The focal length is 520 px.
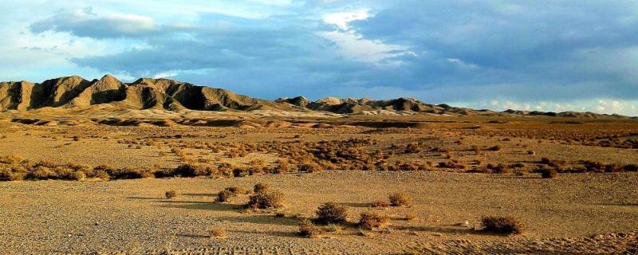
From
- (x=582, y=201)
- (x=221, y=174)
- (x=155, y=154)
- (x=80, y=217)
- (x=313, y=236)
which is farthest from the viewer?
(x=155, y=154)

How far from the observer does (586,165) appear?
3189cm

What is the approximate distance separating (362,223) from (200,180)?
1317 cm

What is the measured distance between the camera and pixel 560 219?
606 inches

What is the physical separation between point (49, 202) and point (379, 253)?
40.1 feet

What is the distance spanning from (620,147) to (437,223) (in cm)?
3613

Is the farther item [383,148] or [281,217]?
[383,148]

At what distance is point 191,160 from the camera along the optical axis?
35188 millimetres

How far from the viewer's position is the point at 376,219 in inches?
562

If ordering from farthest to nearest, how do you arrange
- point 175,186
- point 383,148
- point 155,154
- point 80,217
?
1. point 383,148
2. point 155,154
3. point 175,186
4. point 80,217

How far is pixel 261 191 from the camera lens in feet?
63.2

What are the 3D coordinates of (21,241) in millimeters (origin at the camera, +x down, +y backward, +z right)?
(2651, -12180, -6948)

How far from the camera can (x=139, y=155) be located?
3816 centimetres

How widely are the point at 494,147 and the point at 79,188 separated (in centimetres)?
3163

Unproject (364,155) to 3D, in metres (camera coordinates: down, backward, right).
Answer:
(2.21, -40.78, 3.58)

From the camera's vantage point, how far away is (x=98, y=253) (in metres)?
11.1

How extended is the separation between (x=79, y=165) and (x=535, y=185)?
25556 mm

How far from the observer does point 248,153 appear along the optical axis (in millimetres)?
42562

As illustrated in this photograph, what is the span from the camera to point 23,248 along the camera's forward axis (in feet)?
37.7

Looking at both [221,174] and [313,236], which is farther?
[221,174]

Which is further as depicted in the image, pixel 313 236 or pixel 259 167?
pixel 259 167

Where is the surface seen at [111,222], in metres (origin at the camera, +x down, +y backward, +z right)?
(2.64, -14.48, -5.76)

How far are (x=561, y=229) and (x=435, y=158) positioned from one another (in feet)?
78.0
